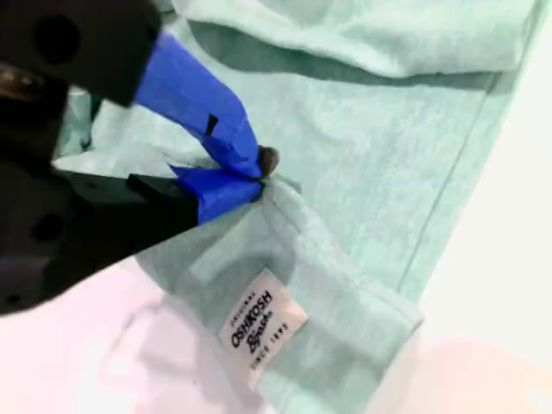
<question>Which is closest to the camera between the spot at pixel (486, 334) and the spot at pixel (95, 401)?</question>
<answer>The spot at pixel (486, 334).</answer>
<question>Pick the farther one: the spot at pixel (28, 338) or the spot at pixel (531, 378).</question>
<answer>The spot at pixel (28, 338).</answer>
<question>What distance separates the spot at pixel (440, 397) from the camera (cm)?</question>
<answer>9.3 centimetres.</answer>
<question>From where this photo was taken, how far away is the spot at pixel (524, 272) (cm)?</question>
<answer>9.1 centimetres.</answer>
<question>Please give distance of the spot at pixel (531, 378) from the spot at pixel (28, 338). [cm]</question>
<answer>20.7 centimetres.</answer>
